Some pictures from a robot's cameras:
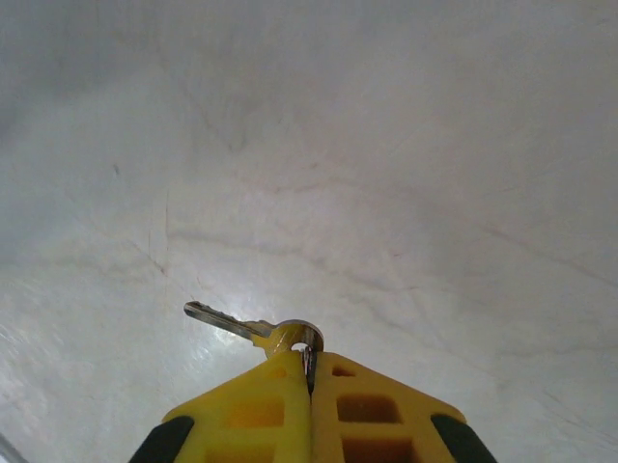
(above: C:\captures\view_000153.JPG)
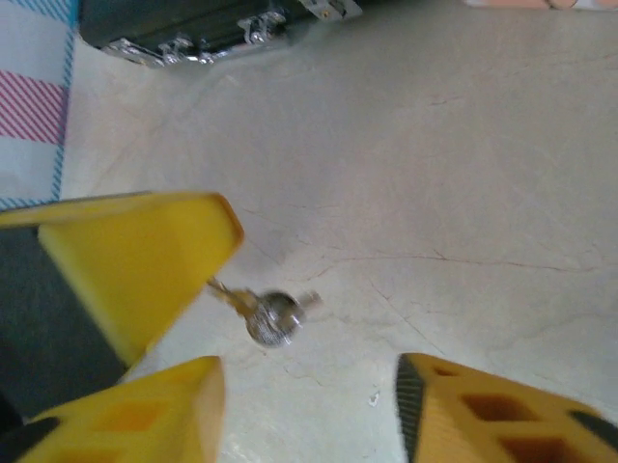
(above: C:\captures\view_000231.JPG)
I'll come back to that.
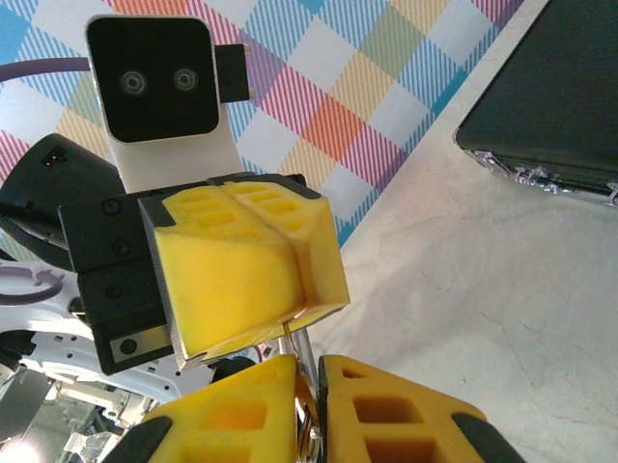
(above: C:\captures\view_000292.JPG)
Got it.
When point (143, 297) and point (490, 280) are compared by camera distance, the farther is point (490, 280).
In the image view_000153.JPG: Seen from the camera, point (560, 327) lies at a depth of 14.3 cm.
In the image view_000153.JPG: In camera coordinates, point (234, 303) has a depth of 17.6 cm.
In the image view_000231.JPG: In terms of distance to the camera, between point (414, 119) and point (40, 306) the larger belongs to point (414, 119).
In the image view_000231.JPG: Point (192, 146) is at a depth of 33.1 cm.
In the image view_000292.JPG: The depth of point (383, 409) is 7.2 cm.
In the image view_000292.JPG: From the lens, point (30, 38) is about 57.0 cm away.
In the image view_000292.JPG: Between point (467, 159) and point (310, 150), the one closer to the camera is point (467, 159).
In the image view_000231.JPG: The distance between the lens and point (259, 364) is 28.0 cm.
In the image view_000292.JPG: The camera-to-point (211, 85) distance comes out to 14.6 cm.
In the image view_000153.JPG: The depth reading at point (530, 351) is 14.6 cm.
